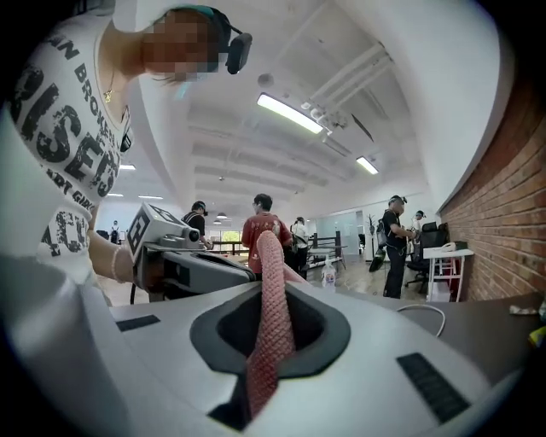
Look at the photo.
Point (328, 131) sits 1.98 metres from the camera.
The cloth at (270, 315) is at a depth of 0.07 metres.
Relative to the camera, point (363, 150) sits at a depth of 2.57 metres.
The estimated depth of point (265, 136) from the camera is 2.73 metres.
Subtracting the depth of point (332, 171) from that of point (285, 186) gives 1.17 metres.
